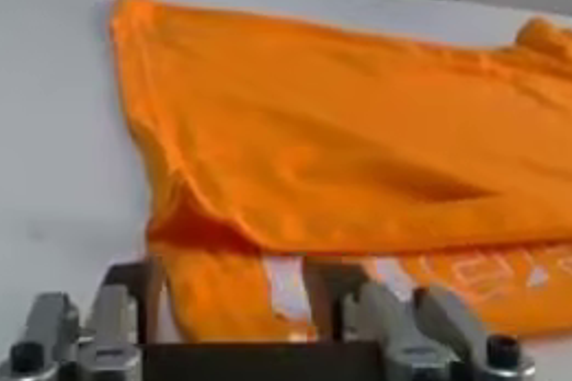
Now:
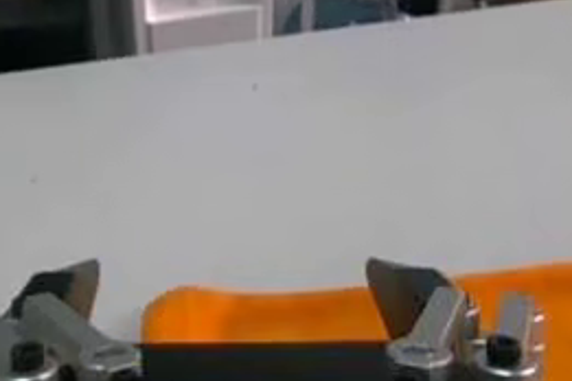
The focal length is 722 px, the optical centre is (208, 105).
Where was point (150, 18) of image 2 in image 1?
hidden
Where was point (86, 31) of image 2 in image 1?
hidden
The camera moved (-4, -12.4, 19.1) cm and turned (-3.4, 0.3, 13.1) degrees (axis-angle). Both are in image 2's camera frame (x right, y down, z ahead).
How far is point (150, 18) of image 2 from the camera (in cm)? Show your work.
Same point in image 1: hidden, so can't triangulate
Estimated depth ≈ 144.4 cm
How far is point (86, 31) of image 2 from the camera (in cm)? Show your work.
Same point in image 1: hidden, so can't triangulate
Estimated depth ≈ 154.2 cm
